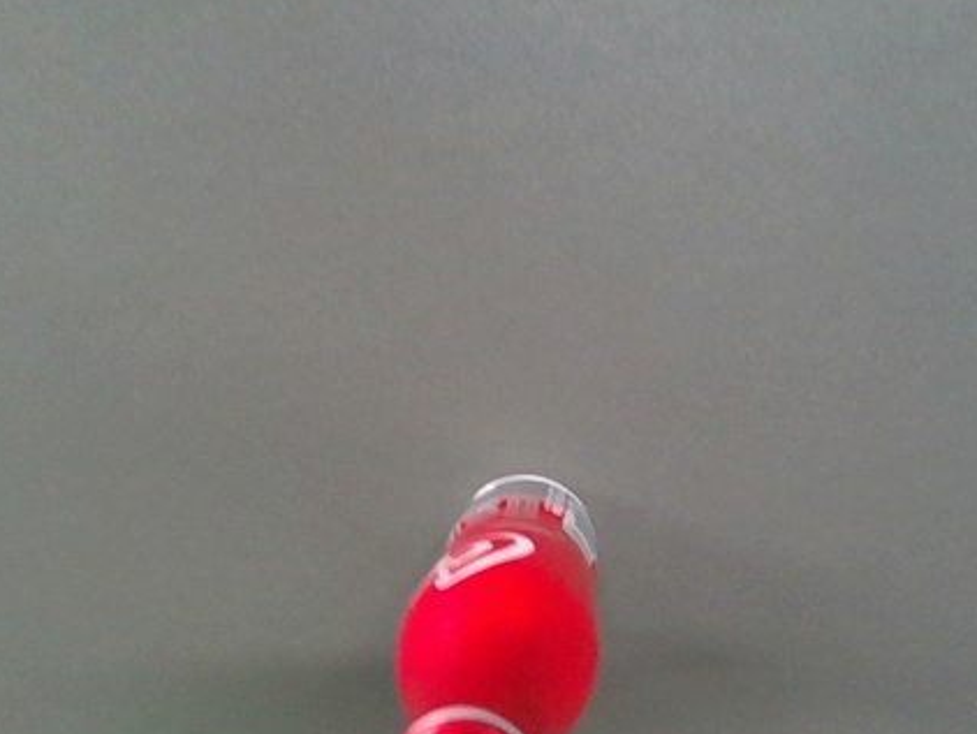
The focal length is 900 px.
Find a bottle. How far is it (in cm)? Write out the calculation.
Pixel: (496, 647)
Endpoints: (399, 675), (588, 696)
Size in pixels = sqrt((588 - 399)^2 + (696 - 675)^2) = 190 px
Actual size ≈ 4.9 cm
Depth = focal length * actual size / size in pixels = 900 * 4.9 / 190 = 23.2 cm
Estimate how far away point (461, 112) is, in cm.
30.6
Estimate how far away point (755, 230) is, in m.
0.310
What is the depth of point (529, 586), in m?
0.231
